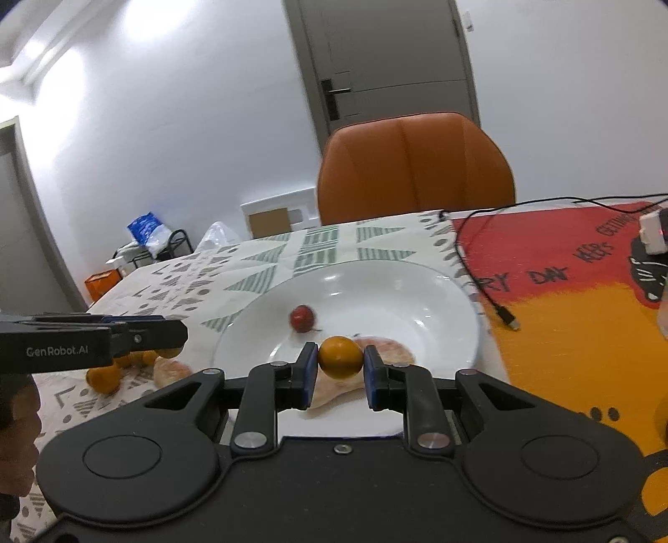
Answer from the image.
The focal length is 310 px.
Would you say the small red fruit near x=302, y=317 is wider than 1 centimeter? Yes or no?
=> yes
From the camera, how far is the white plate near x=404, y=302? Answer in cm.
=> 28.1 centimeters
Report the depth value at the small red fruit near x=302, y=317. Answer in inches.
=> 11.1 inches
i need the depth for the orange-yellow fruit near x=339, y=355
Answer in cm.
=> 12.9 centimeters
